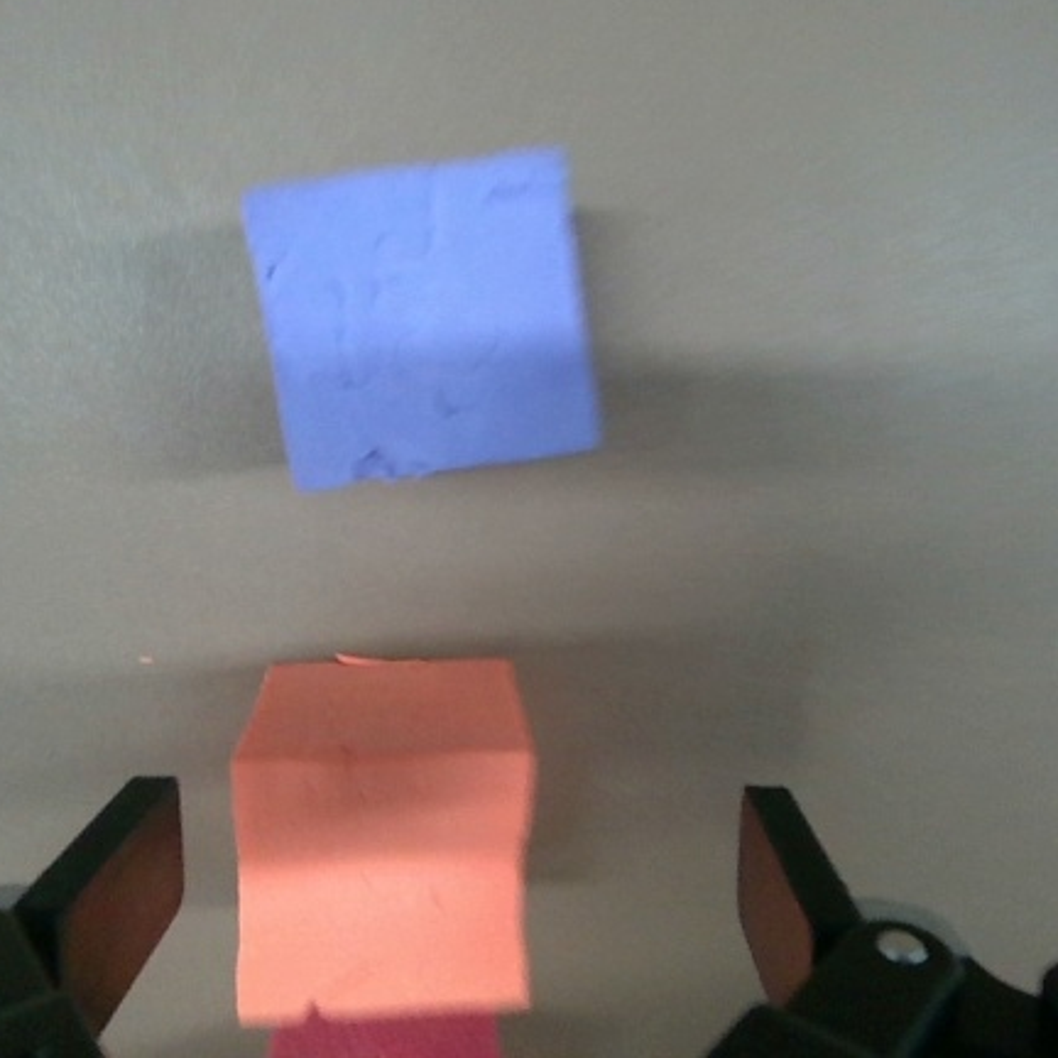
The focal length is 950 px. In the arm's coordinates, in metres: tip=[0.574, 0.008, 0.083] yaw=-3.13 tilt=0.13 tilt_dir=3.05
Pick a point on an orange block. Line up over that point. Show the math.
Orange block: at (380, 775)
Going straight down, the gripper lands at: (451, 760)
Gap right in the image ≈ -0.015 m
Gap up in the image ≈ -0.002 m
Image right, in the arm's axes = (cos(yaw), sin(yaw)) = (cos(-3.13), sin(-3.13)) = (-1.000, -0.012)
Image up, in the arm's axes = (-sin(yaw), cos(yaw)) = (0.012, -1.000)
Move = gap right · image right + gap up · image up = -0.015 · (-1.000, -0.012) + (-0.002) · (0.012, -1.000) = (0.015, 0.002) m
Goal = tip + move = (0.574, 0.008) + (0.015, 0.002) = (0.589, 0.010) m
Distance to move = √(0.015² + 0.002²) = 0.015 m
Lined up before the move (within 0.02 m)? 0.015 < 0.02, so yes
